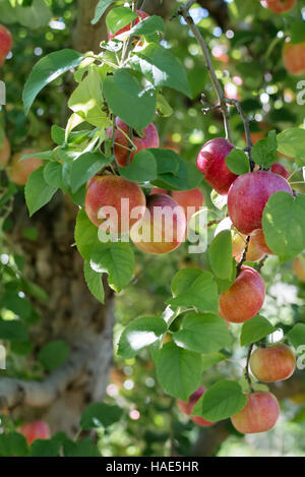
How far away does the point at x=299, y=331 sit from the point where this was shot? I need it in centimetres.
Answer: 118.2
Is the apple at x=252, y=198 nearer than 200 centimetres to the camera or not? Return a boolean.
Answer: True
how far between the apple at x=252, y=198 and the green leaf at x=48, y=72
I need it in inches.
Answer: 10.5
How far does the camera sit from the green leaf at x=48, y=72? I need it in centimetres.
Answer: 92.0
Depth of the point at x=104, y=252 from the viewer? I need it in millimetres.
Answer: 1004
